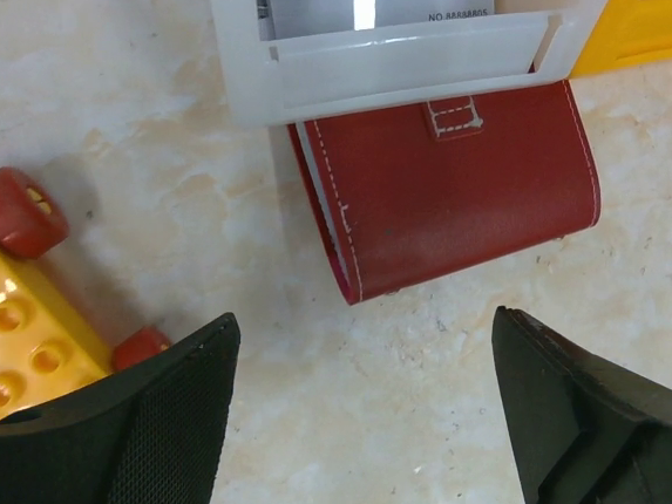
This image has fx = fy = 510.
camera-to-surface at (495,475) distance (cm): 22.9
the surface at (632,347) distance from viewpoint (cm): 23.8
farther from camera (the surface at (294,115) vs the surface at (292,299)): surface at (292,299)
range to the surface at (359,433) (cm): 21.1
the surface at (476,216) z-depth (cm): 17.6
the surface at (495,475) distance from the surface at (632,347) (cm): 9.2
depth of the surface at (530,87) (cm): 18.2
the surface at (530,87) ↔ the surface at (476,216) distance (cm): 5.3
